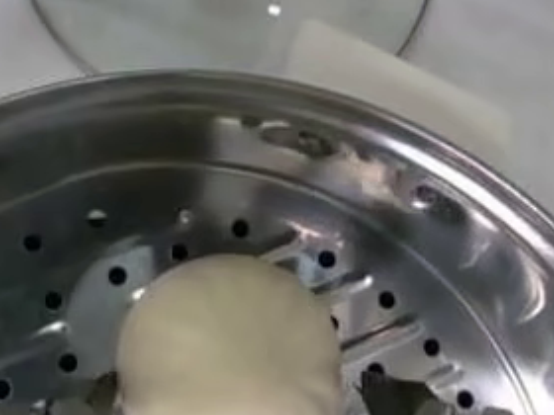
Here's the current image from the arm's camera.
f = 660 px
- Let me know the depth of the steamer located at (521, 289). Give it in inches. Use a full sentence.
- As far as I can tell, the steamer located at (521, 289) is 8.3 inches from the camera.
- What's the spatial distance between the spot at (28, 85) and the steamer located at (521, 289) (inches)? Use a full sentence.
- The actual distance between the spot at (28, 85) and the steamer located at (521, 289) is close to 12.3 inches.
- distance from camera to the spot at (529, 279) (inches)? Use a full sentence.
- The camera's distance to the spot at (529, 279) comes out to 8.2 inches.
